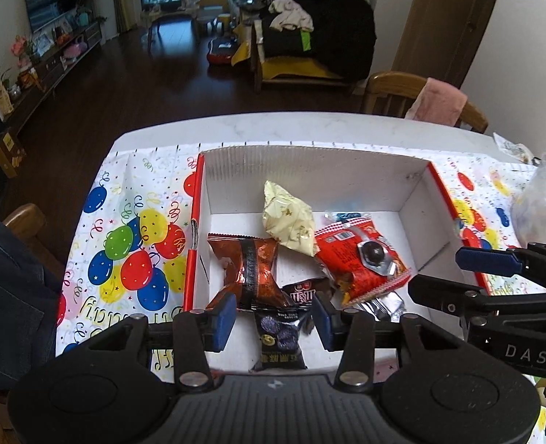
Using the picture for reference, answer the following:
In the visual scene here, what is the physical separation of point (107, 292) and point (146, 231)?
93mm

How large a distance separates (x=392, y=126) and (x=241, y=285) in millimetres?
472

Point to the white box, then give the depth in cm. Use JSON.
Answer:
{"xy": [314, 165], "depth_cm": 30.5}

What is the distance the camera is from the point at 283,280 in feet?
1.018

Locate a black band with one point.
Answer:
(252, 271)

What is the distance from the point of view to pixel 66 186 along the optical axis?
1291 millimetres

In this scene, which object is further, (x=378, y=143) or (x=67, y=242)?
(x=67, y=242)

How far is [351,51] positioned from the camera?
1.563 metres

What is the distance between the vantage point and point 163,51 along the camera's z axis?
2454mm

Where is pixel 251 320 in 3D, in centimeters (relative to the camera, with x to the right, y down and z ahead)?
(-2.3, 10.5, 28.0)

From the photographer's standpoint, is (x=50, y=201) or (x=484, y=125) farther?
(x=50, y=201)

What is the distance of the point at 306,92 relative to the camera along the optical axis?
6.296 ft

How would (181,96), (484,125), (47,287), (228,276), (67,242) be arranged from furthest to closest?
(181,96), (67,242), (484,125), (47,287), (228,276)

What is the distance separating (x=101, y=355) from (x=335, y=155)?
0.287m

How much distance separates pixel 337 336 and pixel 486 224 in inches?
18.49

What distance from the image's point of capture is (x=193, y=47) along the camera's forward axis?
2.507 meters

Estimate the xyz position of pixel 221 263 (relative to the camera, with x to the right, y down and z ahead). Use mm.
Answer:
(-58, 47, 303)

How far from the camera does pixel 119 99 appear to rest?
1.832 meters

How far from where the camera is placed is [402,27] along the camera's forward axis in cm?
155.0
